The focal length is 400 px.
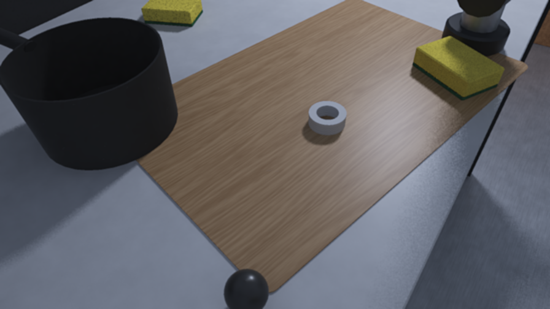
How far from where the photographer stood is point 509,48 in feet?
2.316

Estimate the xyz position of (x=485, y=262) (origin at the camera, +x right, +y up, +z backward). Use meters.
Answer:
(0.586, -0.299, -1.113)

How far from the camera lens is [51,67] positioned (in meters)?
0.584

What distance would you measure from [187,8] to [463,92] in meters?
0.526

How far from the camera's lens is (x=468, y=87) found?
0.586 m

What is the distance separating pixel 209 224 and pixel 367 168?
0.212 metres

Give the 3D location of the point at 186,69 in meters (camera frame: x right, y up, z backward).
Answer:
(-0.152, 0.147, -0.691)

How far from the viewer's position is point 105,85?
0.653 metres

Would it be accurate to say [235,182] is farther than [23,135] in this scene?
No

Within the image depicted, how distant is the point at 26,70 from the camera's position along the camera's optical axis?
54.7 centimetres

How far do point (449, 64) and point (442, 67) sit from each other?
10mm

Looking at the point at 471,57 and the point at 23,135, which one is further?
the point at 471,57

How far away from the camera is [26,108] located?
0.459 m

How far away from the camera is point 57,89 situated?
1.978 feet

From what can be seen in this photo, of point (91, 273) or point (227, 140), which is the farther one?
point (227, 140)

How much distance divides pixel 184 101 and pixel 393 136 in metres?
0.319

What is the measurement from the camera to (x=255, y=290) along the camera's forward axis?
36.1cm
